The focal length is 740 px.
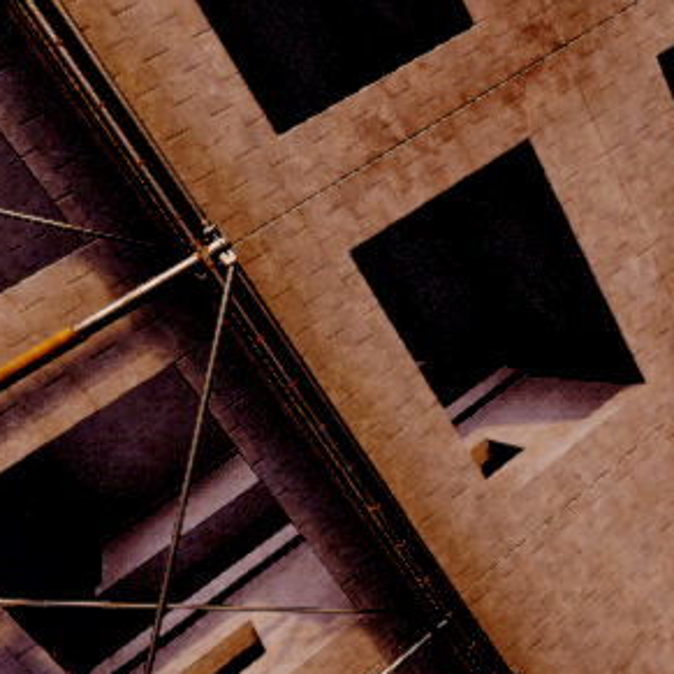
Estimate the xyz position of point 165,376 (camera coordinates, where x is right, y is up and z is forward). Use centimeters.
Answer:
(-382, -108, 1831)

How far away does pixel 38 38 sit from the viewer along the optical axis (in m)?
6.16

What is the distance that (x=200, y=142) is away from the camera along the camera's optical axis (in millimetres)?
6678

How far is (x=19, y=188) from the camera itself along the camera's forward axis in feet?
45.6

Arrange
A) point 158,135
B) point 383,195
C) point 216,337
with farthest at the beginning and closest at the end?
point 383,195 → point 158,135 → point 216,337

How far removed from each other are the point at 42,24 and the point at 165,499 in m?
14.7

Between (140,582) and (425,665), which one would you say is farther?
(140,582)

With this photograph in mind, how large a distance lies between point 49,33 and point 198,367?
106 inches

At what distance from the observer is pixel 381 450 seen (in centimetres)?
704

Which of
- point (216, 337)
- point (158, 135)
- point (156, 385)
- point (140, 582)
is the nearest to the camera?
point (216, 337)

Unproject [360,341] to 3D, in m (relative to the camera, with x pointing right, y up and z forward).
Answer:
(0.25, -0.09, 7.00)

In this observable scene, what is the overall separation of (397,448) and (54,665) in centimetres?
344

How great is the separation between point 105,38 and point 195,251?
2488 mm

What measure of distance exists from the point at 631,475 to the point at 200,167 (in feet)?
17.5

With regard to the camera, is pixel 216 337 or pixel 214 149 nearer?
pixel 216 337

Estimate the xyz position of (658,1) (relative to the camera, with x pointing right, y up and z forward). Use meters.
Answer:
(3.39, 3.43, 7.90)

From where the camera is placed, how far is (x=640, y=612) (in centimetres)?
784

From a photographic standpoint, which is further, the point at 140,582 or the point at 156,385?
the point at 156,385

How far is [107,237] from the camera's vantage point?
20.6ft

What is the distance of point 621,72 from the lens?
25.5 ft

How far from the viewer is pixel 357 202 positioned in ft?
23.0

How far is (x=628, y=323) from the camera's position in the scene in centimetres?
780

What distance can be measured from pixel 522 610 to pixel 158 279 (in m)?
5.12
